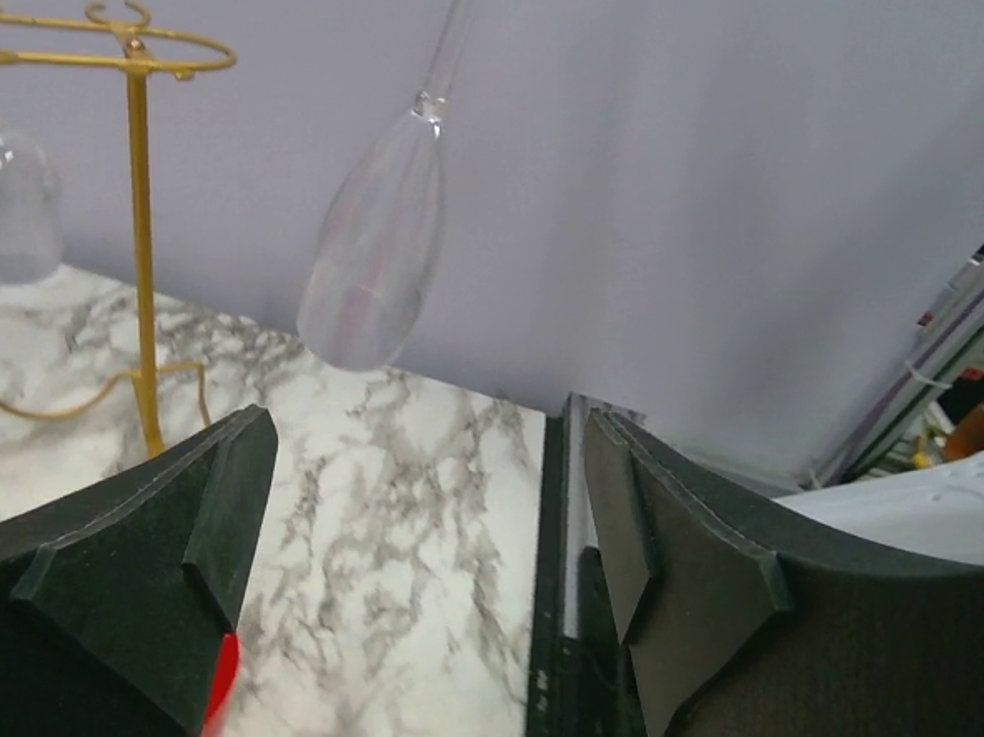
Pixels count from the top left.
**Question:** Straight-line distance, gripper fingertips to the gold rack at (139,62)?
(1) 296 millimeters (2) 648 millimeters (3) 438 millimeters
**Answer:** 1

